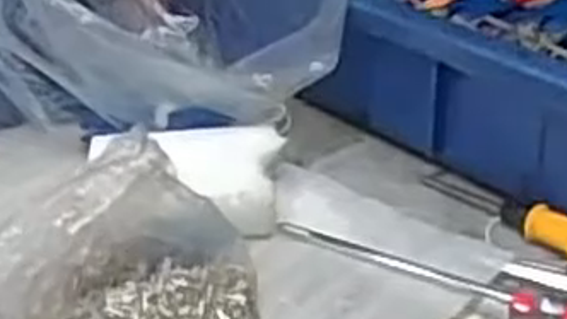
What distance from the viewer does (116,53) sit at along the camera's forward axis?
0.487 m

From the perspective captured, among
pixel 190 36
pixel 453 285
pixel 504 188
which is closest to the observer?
pixel 453 285

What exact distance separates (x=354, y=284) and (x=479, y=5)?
24.8 cm

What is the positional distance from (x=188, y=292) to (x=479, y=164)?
0.151 meters

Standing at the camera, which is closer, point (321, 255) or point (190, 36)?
point (321, 255)

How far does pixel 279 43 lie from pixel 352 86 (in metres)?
0.042

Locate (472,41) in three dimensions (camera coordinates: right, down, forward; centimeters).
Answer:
(7.6, -4.8, 48.0)

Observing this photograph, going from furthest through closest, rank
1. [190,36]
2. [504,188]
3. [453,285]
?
[190,36]
[504,188]
[453,285]

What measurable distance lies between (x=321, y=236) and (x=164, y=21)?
0.590 ft

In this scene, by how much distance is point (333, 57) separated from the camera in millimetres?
520

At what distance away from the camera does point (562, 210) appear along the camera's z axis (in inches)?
19.28

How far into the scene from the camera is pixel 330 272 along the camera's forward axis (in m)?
0.461

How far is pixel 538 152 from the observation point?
1.593 feet

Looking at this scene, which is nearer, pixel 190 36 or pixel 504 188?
pixel 504 188

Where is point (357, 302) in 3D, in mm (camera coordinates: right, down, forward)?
(28, 55, 446)

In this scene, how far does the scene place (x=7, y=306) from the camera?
430 mm

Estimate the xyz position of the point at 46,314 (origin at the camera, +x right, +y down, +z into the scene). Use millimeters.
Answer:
(-89, 59, 425)

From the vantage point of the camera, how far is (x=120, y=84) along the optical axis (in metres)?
0.512

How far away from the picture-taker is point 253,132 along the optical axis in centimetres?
51.1

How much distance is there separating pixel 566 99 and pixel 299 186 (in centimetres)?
12.1

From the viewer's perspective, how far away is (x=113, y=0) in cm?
58.9

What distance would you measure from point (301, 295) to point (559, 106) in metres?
0.124
